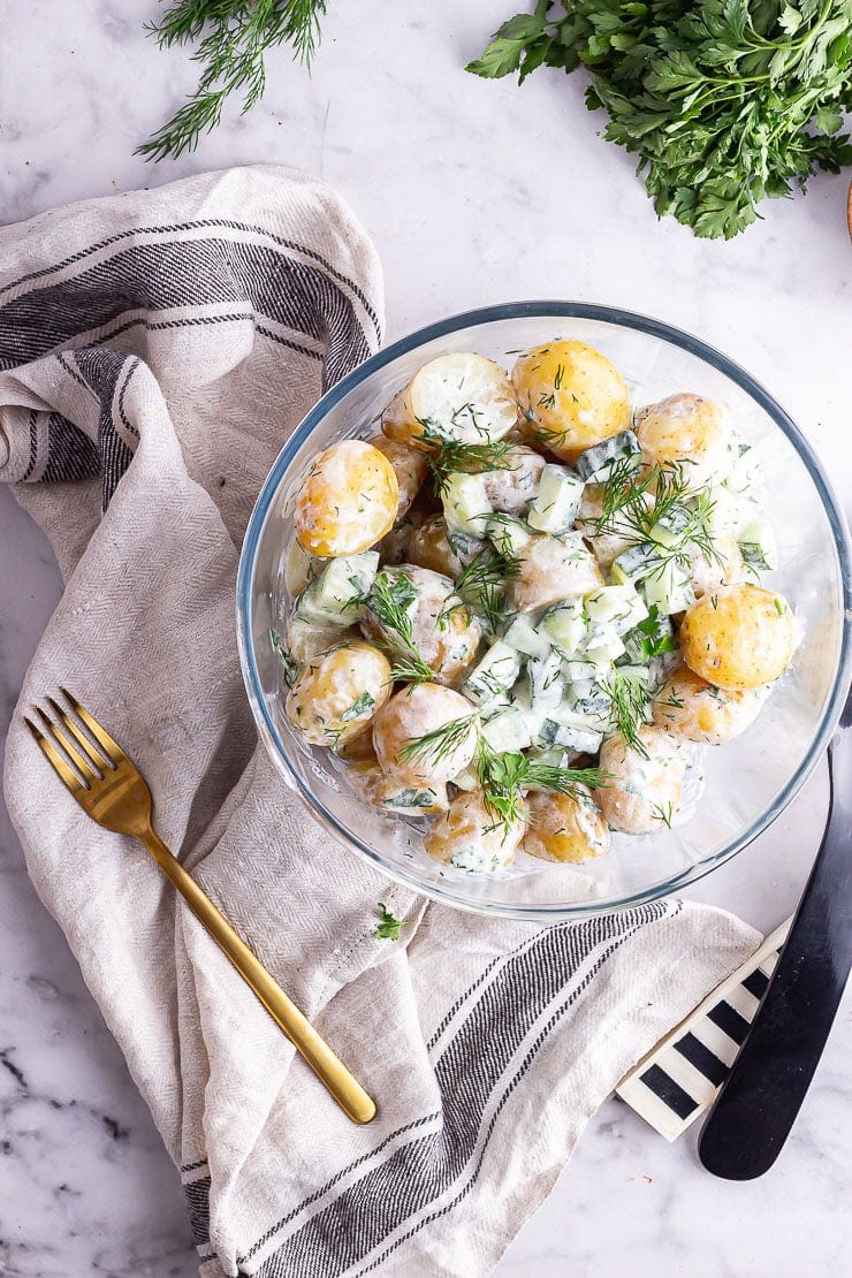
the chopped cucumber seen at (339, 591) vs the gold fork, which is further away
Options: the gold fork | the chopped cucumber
the gold fork
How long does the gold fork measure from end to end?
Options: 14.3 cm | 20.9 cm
20.9 cm
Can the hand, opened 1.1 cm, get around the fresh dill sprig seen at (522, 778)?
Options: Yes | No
No
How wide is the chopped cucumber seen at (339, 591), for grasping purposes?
1.9 cm
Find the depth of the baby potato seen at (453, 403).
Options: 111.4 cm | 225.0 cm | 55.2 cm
55.2 cm
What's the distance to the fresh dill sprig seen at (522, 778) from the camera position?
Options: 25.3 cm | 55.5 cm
55.5 cm
